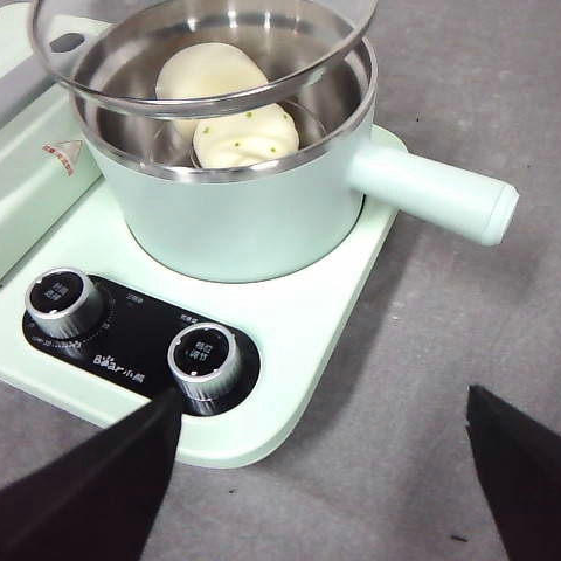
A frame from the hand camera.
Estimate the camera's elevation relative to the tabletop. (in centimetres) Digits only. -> 30.1
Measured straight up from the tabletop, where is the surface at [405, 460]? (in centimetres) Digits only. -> 0.0
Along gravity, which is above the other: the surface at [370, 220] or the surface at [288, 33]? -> surface at [288, 33]
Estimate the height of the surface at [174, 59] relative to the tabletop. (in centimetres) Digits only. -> 12.7
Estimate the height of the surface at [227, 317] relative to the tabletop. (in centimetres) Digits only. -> 5.6
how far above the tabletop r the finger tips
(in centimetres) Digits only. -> 18.4
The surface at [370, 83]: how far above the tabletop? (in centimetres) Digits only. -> 14.3
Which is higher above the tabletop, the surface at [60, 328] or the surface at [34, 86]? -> surface at [34, 86]
